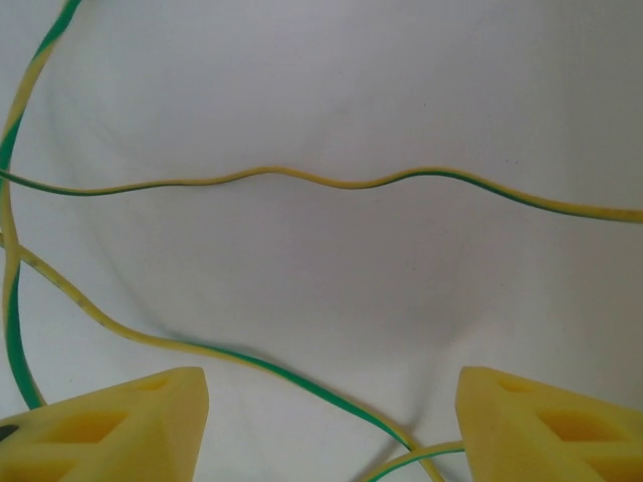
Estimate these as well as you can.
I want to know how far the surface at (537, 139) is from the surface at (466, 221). 2.8 cm
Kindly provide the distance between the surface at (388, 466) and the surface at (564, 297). 7.2 cm
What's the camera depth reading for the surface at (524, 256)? 10.8 cm
